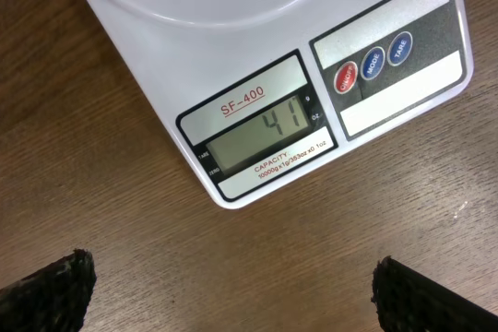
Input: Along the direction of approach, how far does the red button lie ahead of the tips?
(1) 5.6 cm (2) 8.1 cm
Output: (2)
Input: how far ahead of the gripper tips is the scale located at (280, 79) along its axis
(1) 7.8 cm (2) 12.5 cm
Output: (1)
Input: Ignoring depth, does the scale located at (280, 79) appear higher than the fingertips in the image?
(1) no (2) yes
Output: (2)
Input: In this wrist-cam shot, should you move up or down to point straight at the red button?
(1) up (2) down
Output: (1)
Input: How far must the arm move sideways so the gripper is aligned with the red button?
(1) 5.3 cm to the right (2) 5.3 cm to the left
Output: (1)
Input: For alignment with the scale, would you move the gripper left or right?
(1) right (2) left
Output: (1)
